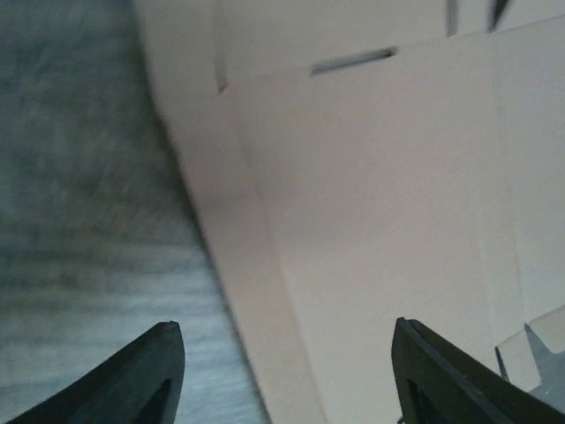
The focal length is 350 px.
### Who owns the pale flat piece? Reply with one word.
Unknown

### Is the surface at [192, 46] or the surface at [286, 180] the nearer one?
The surface at [192, 46].

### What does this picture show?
A blurry close view of a flat, pale, creased piece that looks like cardboard, with slots cut in it, lying on a grayish surface with two dark gripper fingers at the bottom.

### what is the distance from camera to the sheet at [372, 202] minus the distance to the surface at [179, 220]
Roughly 0.041 m.

### Determine whether the surface at [319, 225] is located at a distance greater than 0.08 m from the camera. Write 1 for yes and 0 for no.
1

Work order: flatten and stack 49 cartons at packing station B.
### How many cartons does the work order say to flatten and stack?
49 cartons

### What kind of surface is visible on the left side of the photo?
It is a dull gray-blue surface with faint, uneven streaks.

